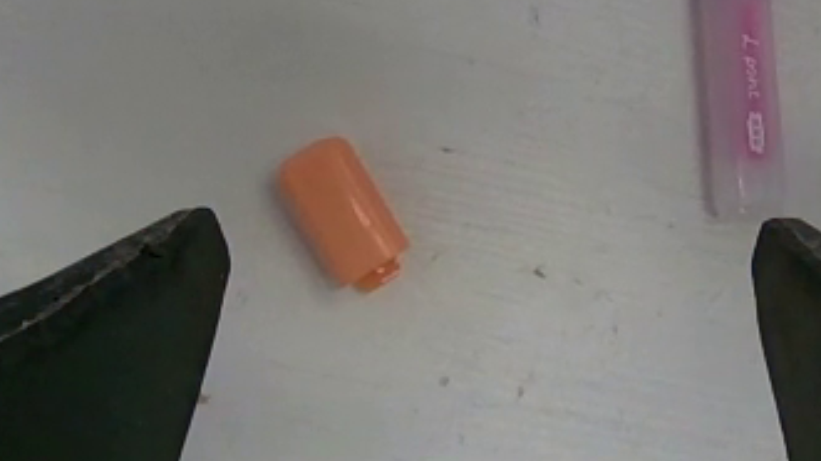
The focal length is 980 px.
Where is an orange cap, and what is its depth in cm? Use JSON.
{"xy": [348, 224], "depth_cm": 27.6}
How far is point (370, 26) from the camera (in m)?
0.303
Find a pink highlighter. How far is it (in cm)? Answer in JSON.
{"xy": [745, 149], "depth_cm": 30.7}
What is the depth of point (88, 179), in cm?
28.0
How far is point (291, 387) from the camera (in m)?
0.281
